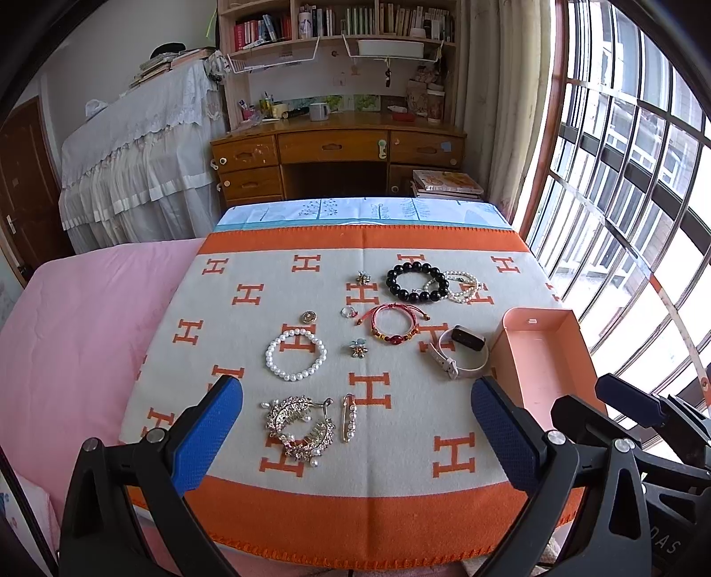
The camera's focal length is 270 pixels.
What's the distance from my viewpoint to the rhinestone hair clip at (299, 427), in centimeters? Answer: 26.4cm
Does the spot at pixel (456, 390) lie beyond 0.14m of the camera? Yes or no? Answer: Yes
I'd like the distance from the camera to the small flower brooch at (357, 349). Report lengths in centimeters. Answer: 32.2cm
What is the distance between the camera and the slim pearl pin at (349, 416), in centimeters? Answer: 27.2cm
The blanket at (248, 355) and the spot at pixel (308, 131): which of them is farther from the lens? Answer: The spot at pixel (308, 131)
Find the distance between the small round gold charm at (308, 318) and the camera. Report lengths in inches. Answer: 14.2in
